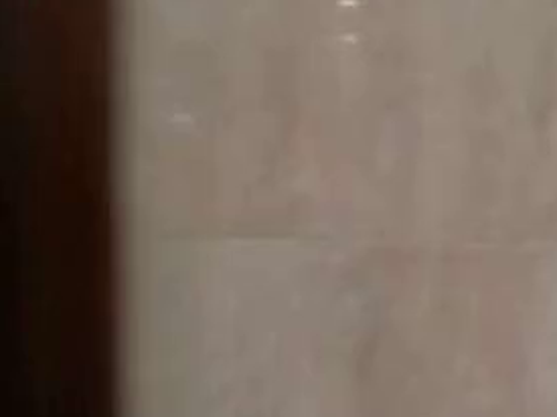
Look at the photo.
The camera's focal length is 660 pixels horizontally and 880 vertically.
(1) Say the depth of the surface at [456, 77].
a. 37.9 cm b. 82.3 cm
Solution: a
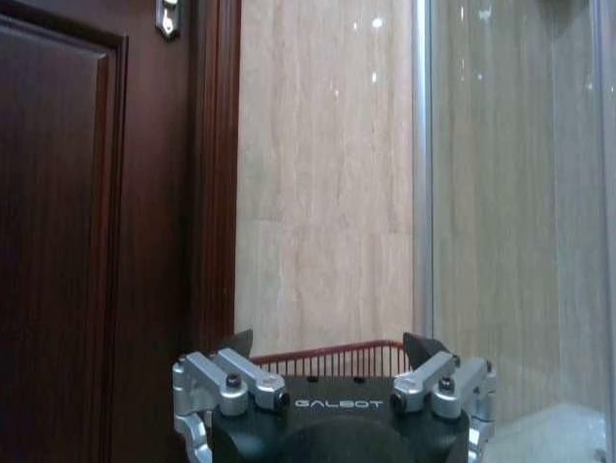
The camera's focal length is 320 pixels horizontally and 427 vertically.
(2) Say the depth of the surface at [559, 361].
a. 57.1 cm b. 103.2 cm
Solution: a
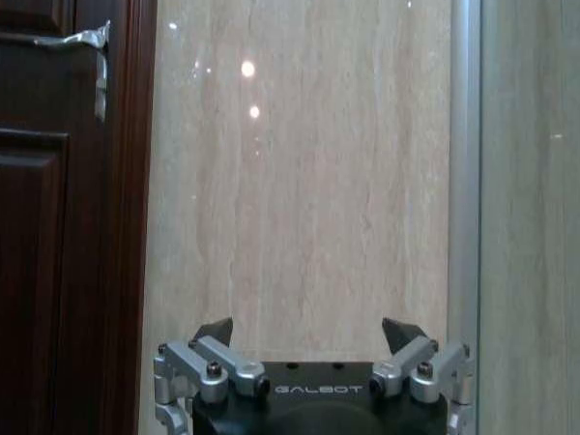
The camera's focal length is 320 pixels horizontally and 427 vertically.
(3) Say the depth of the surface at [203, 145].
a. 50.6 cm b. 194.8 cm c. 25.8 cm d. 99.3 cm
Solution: a
